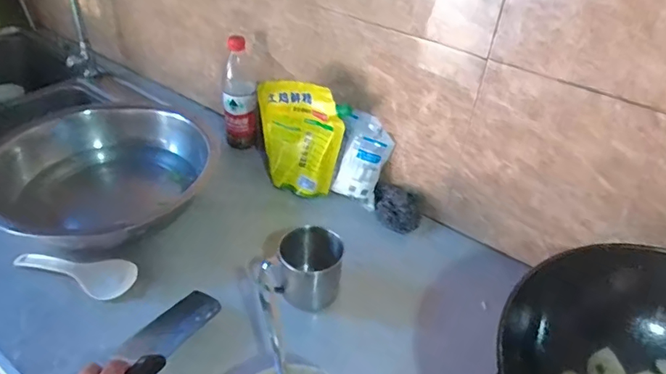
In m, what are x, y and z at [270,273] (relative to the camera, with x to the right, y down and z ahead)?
(-0.088, 0.123, 0.694)

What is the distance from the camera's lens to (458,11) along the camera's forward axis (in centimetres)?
66.8

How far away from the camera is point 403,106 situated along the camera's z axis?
78.8 cm

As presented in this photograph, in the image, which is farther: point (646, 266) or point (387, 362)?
point (387, 362)

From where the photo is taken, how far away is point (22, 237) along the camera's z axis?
711 millimetres

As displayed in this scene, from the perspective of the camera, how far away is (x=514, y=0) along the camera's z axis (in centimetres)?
61.7

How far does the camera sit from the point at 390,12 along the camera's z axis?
722 mm

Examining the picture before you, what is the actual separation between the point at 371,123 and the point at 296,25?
214mm

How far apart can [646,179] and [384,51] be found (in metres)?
0.402

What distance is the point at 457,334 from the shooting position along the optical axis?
0.671m

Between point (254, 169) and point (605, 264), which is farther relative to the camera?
point (254, 169)

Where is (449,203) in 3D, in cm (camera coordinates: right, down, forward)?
(19.6, 2.7, 82.5)

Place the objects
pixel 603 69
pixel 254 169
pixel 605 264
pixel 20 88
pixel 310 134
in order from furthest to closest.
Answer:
pixel 20 88, pixel 254 169, pixel 310 134, pixel 603 69, pixel 605 264

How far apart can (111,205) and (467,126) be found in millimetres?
696

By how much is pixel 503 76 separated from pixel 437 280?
1.025 feet

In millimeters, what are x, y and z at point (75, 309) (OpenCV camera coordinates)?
(-359, 171, 684)

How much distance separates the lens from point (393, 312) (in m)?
0.701

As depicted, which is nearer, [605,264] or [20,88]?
[605,264]

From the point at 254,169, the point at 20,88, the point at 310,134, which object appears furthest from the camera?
the point at 20,88

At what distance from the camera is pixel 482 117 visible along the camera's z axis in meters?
0.710

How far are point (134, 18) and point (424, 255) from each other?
2.926ft

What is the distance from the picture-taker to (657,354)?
559 mm

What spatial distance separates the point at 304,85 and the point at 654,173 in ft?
1.658
